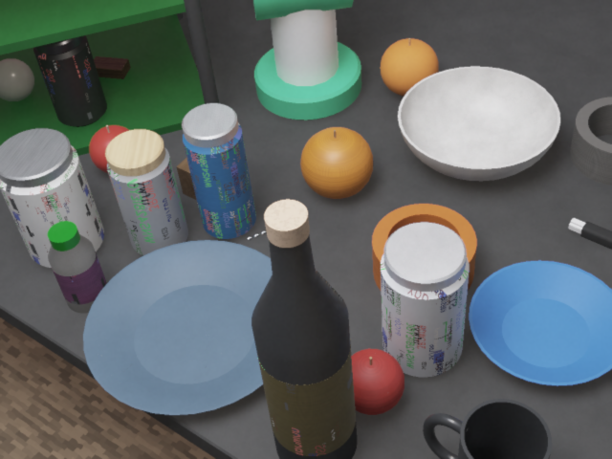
(1) What's the camera depth reading for the bottle seen at (75, 266) (m)?
Solution: 0.904 m
(2) Estimate how far from the lens the point at (52, 203) is. In m, please.
Solution: 0.927 m
(3) What is the distance between the camera and the jar seen at (219, 170) (m)?
Solution: 0.931 m
(4) Roughly how much farther back than the point at (517, 278) is the point at (517, 79) (m)?
Solution: 0.172 m
(5) Is the point at (528, 169) at less than 0.8 m from the camera?
Solution: nope
(6) Please tell me whether the point at (173, 142) or the point at (378, 398) is farther from the camera.
Solution: the point at (173, 142)
